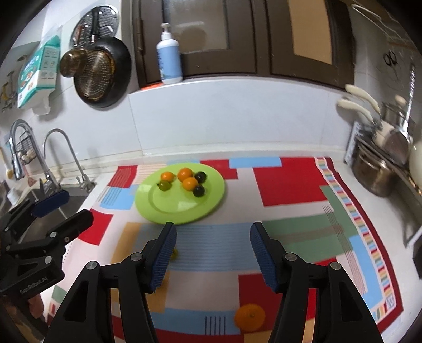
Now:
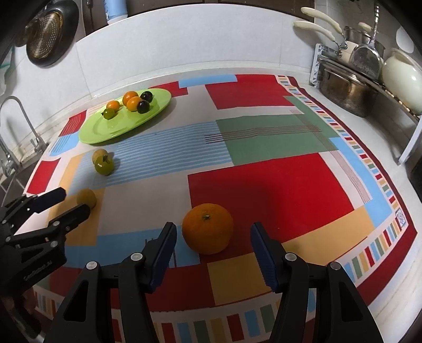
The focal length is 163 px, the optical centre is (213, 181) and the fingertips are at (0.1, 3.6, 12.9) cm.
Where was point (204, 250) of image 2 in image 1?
[245, 330]
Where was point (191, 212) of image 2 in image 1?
[241, 310]
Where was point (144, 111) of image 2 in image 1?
[200, 195]
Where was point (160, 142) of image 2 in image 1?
[215, 239]
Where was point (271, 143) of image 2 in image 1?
[302, 250]
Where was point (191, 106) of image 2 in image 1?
[241, 197]
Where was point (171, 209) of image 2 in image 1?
[223, 301]
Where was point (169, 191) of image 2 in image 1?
[222, 286]
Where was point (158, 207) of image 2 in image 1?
[214, 297]
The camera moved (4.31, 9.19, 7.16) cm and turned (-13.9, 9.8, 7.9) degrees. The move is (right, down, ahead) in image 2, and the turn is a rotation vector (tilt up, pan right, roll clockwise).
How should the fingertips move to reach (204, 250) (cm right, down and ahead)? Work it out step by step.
In image 1: (245, 330)
Lens distortion: too large to triangulate
Depth ~ 11.4 cm
Right of the camera ~ -0.7 cm
Down from the camera ~ 5.2 cm
From the fingertips = (right, down, depth) - fingertips = (-0.7, 5.2, 11.4) - (0.1, 3.6, 12.9) = (-0.8, 1.6, -1.5) cm
If I closed now, would that point be between the fingertips? maybe
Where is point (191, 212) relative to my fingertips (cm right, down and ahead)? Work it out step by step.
In image 1: (241, 310)
Lens distortion: too large to triangulate
Depth ~ 12.1 cm
Right of the camera = (x - centre x) * depth / focal length = (191 - 213) * 12.1 / 163 = -1.6 cm
Down from the camera = (y - centre y) * depth / focal length = (212 - 181) * 12.1 / 163 = 2.3 cm
From the fingertips = (right, down, depth) - fingertips = (-1.6, 2.3, 12.1) - (0.1, 3.6, 12.9) = (-1.7, -1.3, -0.8) cm
If I closed now, would that point be between the fingertips? maybe
